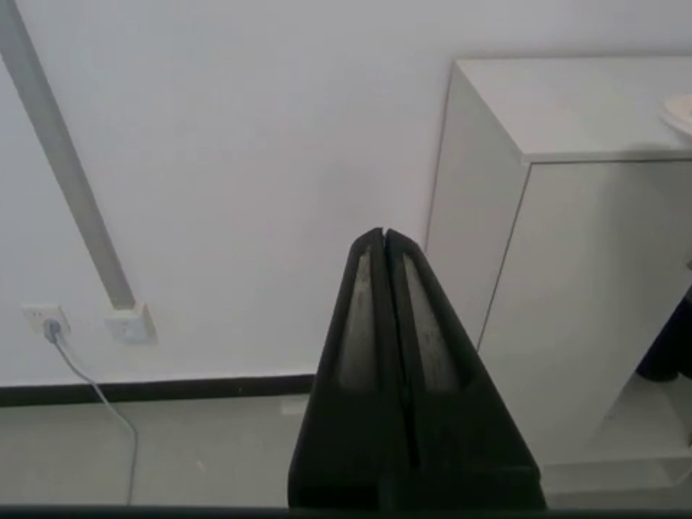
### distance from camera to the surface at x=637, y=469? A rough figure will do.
1.03m, roughly.

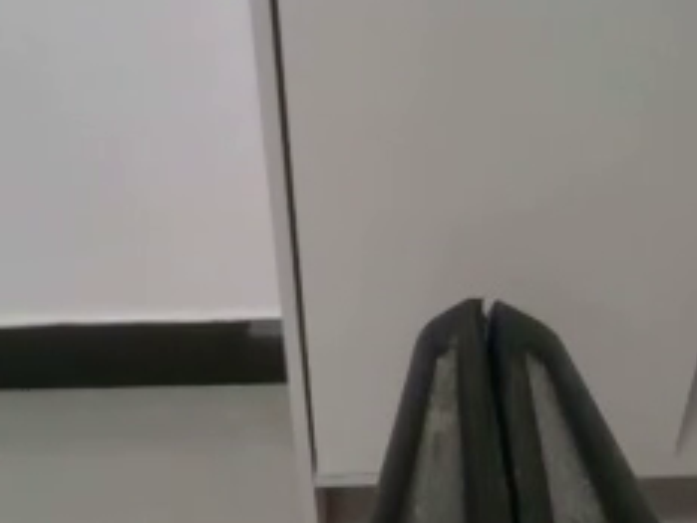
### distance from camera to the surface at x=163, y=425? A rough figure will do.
0.97m, roughly.

